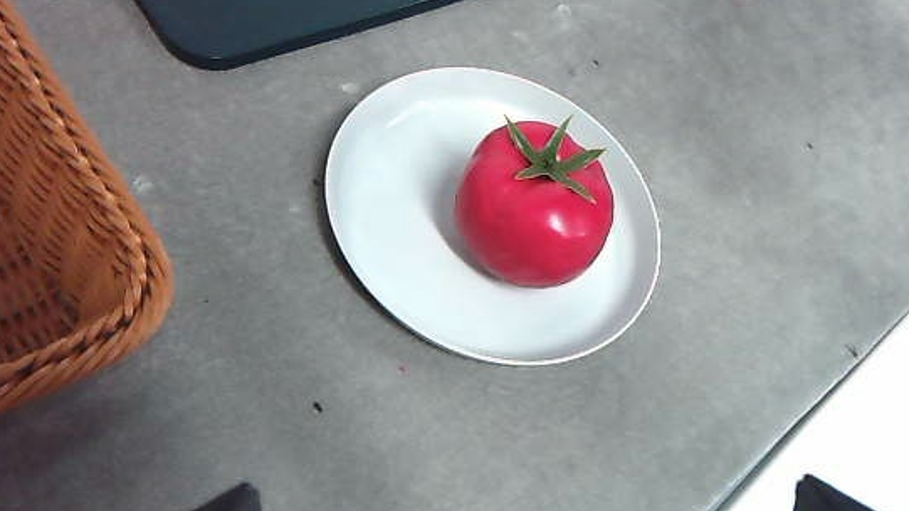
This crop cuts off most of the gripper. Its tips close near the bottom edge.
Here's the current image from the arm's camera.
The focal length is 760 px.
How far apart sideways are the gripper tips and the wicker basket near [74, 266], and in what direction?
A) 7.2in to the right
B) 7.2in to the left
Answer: B
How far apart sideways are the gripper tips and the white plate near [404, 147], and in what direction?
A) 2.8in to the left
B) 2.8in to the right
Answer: A
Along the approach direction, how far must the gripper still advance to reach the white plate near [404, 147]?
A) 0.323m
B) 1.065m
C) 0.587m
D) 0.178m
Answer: A
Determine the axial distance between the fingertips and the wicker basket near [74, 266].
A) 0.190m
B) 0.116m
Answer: A
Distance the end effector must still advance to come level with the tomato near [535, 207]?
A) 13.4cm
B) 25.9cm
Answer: B
